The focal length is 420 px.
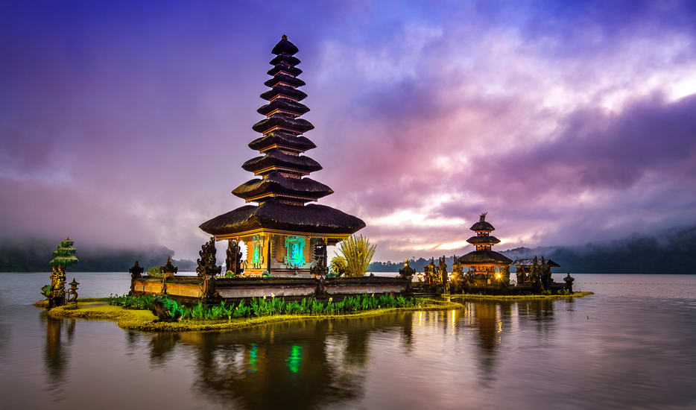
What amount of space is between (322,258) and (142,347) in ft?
76.2

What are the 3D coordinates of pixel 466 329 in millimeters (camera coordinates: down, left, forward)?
(5502, -5239, 18453)

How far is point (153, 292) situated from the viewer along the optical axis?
28.5 metres

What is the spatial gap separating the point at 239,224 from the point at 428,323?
1804cm

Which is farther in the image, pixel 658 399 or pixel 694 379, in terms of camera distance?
pixel 694 379

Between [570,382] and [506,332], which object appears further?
[506,332]

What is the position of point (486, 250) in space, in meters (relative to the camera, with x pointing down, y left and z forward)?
(6.21, -19.04, 57.66)

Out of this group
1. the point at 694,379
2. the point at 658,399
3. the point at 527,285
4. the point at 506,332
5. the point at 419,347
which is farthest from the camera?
the point at 527,285

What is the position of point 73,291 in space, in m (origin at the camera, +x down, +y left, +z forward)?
(5.78, 18.29, 27.89)

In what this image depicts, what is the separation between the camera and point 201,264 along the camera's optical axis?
22.2m

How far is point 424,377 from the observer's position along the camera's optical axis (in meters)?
10.2

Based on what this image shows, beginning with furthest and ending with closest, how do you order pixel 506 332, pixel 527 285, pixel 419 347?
pixel 527 285, pixel 506 332, pixel 419 347

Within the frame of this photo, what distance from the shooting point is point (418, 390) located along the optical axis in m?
9.09

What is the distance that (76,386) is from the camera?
30.8ft

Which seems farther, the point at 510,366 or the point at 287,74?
the point at 287,74

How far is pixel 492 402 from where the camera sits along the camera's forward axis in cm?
830

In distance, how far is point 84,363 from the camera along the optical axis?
11750 millimetres

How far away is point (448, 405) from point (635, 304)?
1541 inches

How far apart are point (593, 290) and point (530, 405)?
7273cm

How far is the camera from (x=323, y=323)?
65.8 ft

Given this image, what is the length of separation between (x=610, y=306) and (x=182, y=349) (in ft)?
113

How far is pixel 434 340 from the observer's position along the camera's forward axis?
51.1 ft

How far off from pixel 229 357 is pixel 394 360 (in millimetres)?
4770
